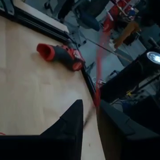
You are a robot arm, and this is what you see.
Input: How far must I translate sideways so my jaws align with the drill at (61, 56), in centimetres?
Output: 6.1 cm to the left
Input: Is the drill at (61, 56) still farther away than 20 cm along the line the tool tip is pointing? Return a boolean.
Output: True
